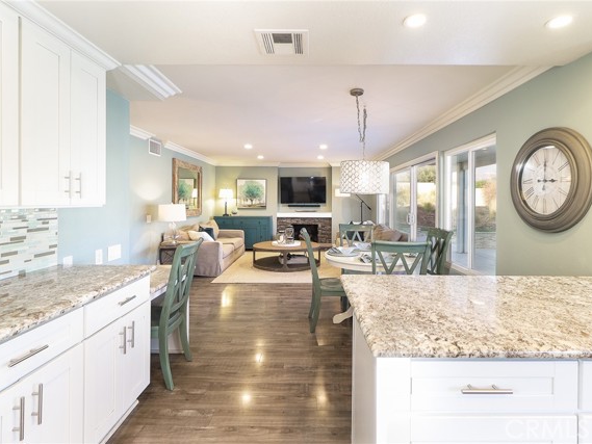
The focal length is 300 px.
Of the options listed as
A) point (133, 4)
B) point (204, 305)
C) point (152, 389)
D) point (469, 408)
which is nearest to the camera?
point (469, 408)

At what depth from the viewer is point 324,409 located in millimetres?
1968

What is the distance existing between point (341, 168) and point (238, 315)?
6.85ft

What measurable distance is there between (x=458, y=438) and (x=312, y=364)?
5.71 ft

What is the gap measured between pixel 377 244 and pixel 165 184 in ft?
15.6

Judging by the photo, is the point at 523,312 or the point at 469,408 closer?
the point at 469,408

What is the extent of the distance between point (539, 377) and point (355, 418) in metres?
0.85

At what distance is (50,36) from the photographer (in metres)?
1.64

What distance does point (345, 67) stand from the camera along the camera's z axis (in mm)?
2524

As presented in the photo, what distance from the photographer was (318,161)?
8.30m

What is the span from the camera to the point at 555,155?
81.0 inches

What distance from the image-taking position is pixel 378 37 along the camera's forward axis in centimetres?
166

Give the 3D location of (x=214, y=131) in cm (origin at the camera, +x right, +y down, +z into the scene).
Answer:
(-129, -144, 489)

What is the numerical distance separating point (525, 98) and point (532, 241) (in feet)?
3.78

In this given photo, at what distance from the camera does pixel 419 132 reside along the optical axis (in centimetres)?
464

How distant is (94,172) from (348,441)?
2.25 m

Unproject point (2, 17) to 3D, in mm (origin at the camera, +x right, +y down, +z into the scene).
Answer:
(-1323, -926, 1419)

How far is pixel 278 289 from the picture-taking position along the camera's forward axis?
4664mm

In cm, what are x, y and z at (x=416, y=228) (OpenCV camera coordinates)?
(207, 11, 512)

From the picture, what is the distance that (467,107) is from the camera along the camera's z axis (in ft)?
10.6

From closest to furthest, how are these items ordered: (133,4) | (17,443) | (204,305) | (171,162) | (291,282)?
(17,443) < (133,4) < (204,305) < (291,282) < (171,162)

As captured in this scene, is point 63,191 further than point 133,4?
Yes

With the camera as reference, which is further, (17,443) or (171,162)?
(171,162)
